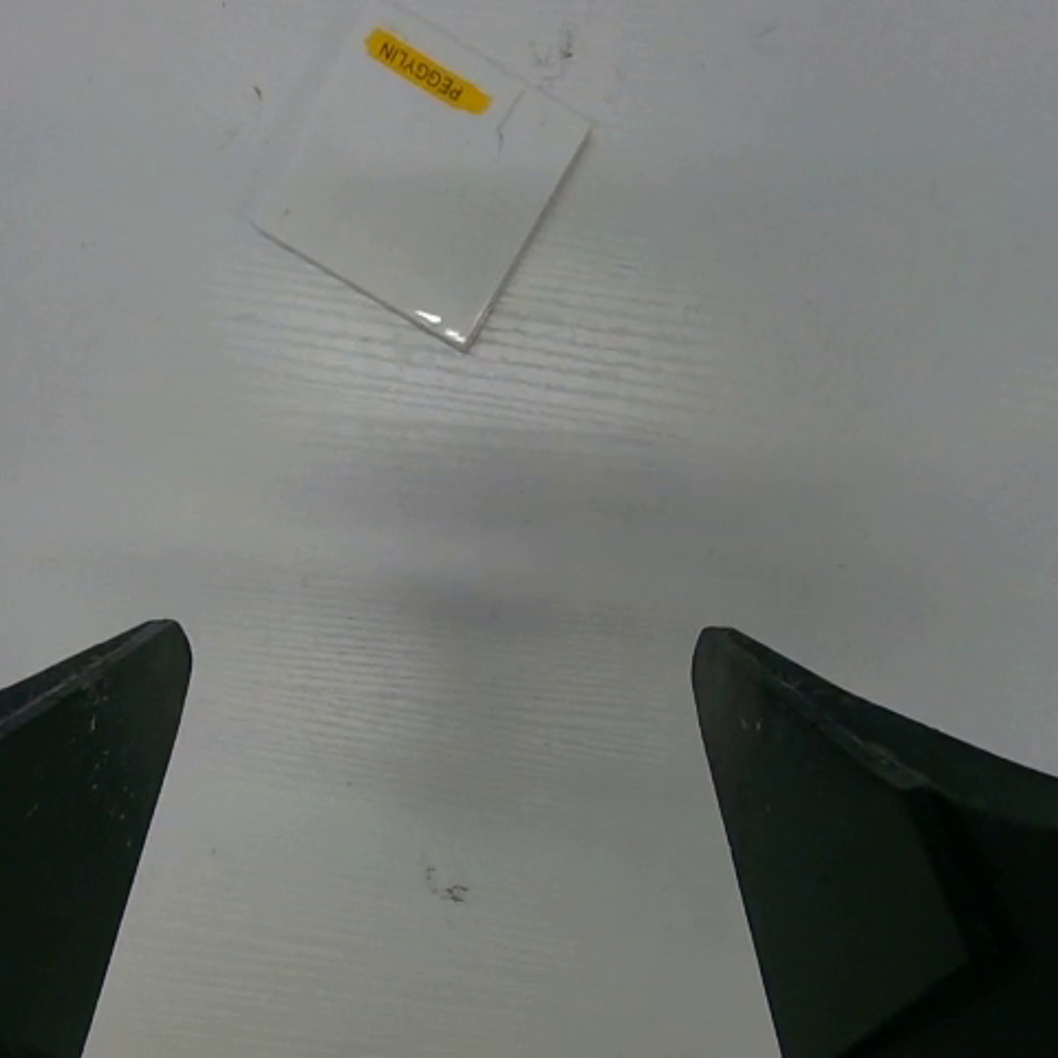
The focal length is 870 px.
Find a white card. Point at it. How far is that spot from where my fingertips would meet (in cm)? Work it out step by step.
Where the fingertips would meet: at (439, 641), depth: about 14.9 cm
White card: at (424, 166), depth: about 26.1 cm
Forward = object depth - fingertip depth = 26.1 - 14.9 = 11.2 cm
Right of the fingertips: about -0.9 cm
Down from the fingertips: about -13.1 cm
Total distance = sqrt(forward^2 + right^2 + down^2) = sqrt(11.2^2 + (-0.9)^2 + (-13.1)^2) = 17.3 cm
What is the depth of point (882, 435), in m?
0.271
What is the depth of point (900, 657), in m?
0.279
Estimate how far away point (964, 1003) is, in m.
0.071
